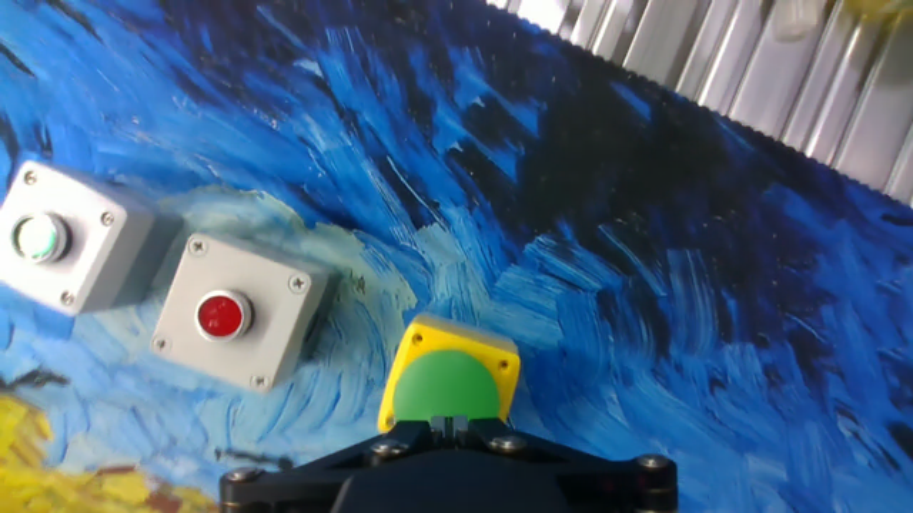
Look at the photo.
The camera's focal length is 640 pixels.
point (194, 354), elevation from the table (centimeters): 8.1
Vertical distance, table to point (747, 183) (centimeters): 0.0
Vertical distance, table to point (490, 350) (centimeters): 6.5
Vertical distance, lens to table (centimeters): 44.2
